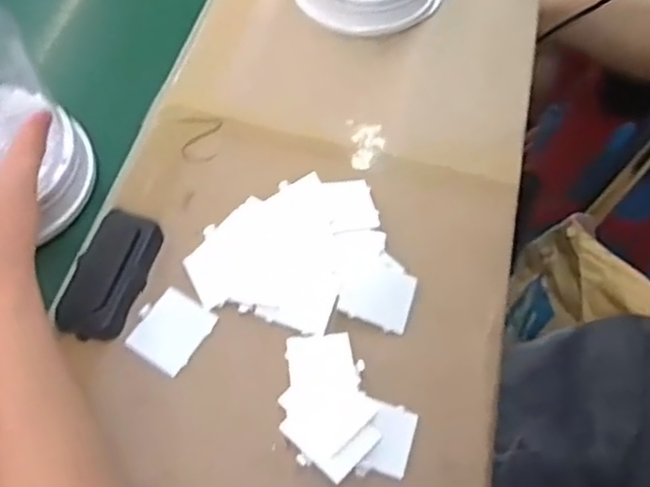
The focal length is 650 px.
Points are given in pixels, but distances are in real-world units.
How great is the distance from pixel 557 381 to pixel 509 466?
0.089 m

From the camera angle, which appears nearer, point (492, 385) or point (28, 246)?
point (28, 246)

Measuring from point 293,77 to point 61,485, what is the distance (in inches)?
17.88

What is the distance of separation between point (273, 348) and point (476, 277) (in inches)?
6.79

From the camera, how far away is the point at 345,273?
510mm

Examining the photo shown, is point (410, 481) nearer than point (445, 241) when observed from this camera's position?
Yes

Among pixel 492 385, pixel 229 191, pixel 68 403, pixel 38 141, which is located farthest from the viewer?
pixel 229 191

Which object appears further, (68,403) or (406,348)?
(406,348)

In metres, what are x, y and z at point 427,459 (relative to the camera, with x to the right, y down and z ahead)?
(0.071, 0.149, 0.455)

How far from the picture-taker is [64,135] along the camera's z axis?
1.727ft

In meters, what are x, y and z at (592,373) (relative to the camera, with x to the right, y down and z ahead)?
(0.236, 0.116, 0.594)

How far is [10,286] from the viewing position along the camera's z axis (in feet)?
1.327

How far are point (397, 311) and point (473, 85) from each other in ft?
0.933

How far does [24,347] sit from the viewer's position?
399mm

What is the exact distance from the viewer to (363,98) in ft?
2.201

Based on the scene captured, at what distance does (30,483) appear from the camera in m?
0.357

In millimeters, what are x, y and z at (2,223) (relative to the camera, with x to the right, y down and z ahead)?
(-210, -13, 411)

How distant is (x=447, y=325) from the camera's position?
509mm

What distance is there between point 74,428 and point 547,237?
24.45 inches

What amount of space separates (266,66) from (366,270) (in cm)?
27.6

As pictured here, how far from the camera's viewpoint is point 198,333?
0.486 m

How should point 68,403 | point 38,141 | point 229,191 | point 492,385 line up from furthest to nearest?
point 229,191 → point 492,385 → point 38,141 → point 68,403

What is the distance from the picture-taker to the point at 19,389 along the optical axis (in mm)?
382
